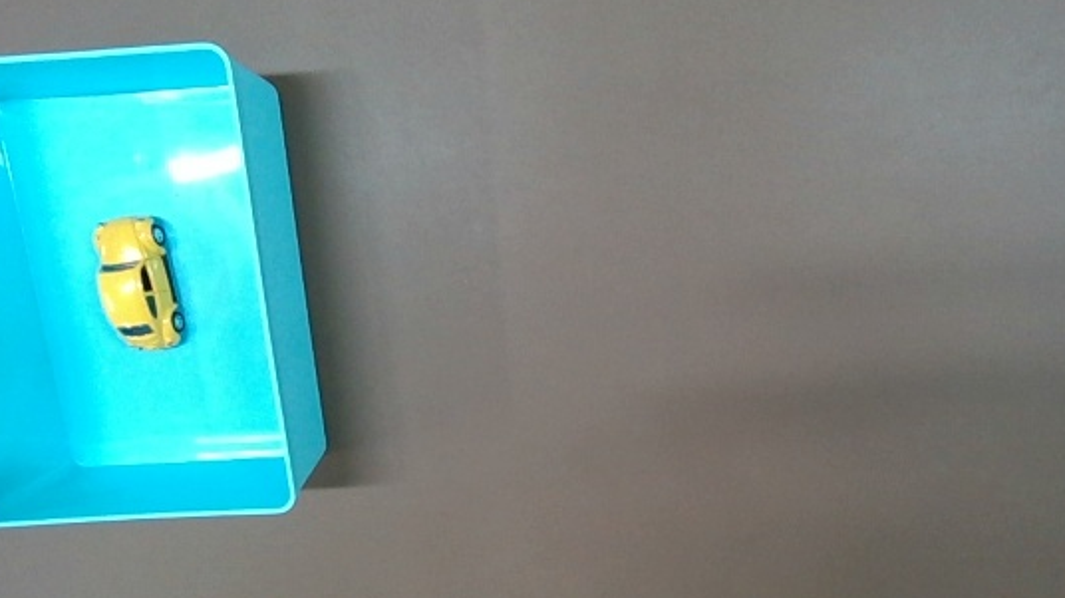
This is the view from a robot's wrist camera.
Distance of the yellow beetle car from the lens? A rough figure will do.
About 589 millimetres.
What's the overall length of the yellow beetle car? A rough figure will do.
About 101 millimetres.
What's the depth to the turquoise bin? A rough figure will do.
About 652 millimetres.
